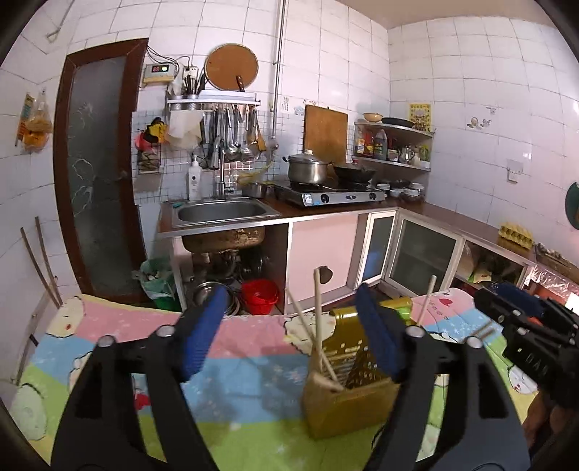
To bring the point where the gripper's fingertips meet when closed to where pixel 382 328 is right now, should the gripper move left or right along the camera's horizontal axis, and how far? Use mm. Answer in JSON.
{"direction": "right", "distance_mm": 37}

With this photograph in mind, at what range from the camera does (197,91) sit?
1.097m

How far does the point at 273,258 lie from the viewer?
1291mm

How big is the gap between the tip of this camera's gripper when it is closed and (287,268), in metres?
1.082

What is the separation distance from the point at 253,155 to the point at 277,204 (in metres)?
0.386

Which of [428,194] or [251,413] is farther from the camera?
[428,194]

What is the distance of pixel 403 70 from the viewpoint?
5.489 feet

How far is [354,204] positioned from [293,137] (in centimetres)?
68.1

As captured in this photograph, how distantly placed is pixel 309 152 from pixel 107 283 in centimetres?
172.7

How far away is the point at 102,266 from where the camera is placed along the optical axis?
1.174 metres

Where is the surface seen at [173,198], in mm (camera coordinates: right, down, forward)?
(-749, -206, 1302)

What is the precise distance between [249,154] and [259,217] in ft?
1.851

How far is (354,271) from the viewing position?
1559 millimetres

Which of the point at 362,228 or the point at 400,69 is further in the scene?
the point at 400,69

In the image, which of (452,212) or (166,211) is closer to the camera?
(166,211)

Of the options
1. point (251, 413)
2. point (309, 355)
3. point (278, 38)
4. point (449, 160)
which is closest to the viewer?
point (251, 413)

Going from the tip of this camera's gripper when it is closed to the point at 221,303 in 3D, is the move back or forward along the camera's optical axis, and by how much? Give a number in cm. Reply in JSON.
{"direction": "back", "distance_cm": 2.5}

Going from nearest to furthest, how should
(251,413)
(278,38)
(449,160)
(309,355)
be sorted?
1. (251,413)
2. (309,355)
3. (278,38)
4. (449,160)

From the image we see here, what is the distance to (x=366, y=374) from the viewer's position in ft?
0.745

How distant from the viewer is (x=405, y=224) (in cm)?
150.1

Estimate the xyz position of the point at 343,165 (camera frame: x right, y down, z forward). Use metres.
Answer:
(0.387, -0.468, 1.530)

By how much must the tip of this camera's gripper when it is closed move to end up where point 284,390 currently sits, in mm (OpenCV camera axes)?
(-7, 199, 135)

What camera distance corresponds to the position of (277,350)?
1.110 ft

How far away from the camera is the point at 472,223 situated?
1.284m

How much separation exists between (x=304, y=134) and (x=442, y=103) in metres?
1.373

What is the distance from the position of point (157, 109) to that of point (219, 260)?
1.074 m

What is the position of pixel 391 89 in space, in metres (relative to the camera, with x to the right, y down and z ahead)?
(1.098, -1.524, 1.890)
